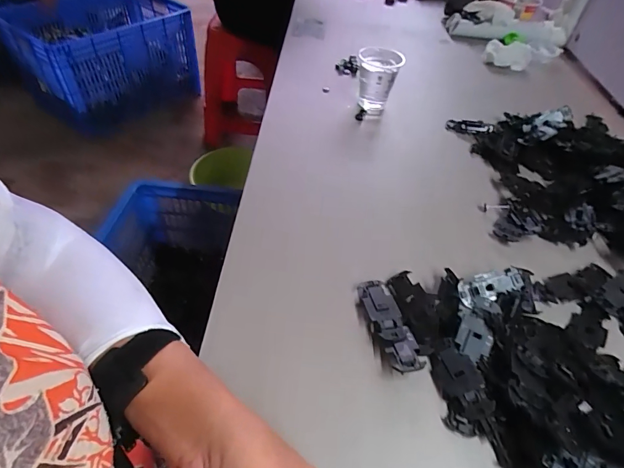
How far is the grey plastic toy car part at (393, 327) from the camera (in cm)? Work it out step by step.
Edges: (363, 282), (410, 372)
Physical size: about 8.9 cm
Size in the image = sqrt((410 - 363)^2 + (372 - 282)^2) = 102 px
Focal length: about 380 px
Distance = focal length * physical size / size in the image = 380 * 8.9 / 102 = 33.2 cm
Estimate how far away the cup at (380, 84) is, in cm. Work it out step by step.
Edges: (379, 47), (379, 115)
Physical size: about 10.3 cm
Size in the image = 115 - 47 = 68 px
Distance = focal length * physical size / size in the image = 380 * 10.3 / 68 = 57.6 cm
